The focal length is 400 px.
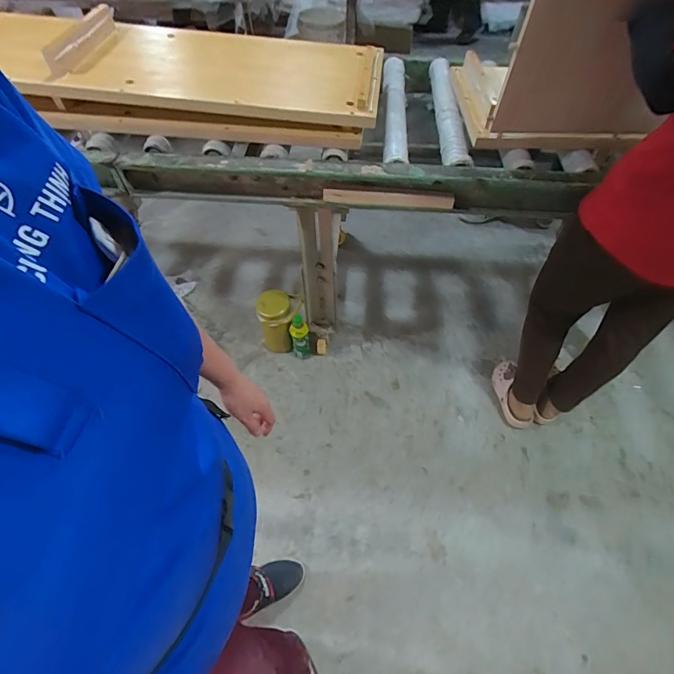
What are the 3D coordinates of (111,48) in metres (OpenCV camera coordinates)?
(-0.551, -0.706, 0.989)

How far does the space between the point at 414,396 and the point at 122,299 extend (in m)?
1.292

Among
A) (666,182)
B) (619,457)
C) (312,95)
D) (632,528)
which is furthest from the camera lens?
(619,457)

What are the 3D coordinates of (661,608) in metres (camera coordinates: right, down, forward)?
(0.843, 0.707, 1.052)

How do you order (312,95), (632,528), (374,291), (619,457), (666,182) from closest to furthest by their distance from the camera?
(666,182)
(312,95)
(632,528)
(619,457)
(374,291)

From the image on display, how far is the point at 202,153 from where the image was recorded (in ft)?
3.064

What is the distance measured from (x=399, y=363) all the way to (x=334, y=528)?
598 millimetres

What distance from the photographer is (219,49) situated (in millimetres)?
1052

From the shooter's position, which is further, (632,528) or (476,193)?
(632,528)

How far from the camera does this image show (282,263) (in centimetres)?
173.4

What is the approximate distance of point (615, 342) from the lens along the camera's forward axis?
3.489 ft

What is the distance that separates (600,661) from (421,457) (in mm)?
637

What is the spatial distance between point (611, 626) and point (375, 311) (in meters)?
1.164

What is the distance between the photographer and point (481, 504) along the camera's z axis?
1.205 m

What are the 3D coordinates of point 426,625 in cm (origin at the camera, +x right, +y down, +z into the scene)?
(23.2, 74.7, 104.7)

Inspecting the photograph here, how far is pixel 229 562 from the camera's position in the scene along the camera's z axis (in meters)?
0.356

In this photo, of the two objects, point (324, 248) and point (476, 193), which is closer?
point (476, 193)

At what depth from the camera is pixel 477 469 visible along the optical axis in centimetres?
127.0

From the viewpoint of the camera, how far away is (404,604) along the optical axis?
1.074 metres

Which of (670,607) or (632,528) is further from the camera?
(632,528)

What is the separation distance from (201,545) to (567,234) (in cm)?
106.3

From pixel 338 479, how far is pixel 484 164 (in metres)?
0.970

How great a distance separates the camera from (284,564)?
1.119 meters
